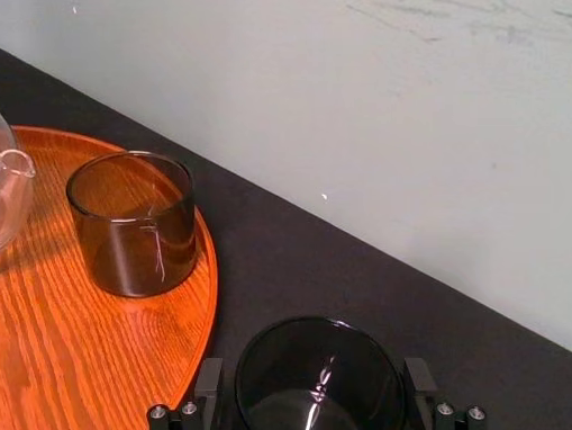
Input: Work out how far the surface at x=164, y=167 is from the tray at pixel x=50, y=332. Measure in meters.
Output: 0.112 m.
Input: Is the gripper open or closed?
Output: Open, around an object
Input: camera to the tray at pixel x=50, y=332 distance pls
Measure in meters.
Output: 0.234 m.
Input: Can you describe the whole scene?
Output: A round, orange-brown wooden tray sits on a black surface, with a brown tinted glass and part of a clear glass vessel on it. At the bottom, a dark glass sits between two black gripper jaws. A pale, scuffed wall or panel fills the upper right.
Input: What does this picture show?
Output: A wrist or gripper camera view of a dark glass between the gripper's jaws, beside a round wooden tray holding another tinted glass.
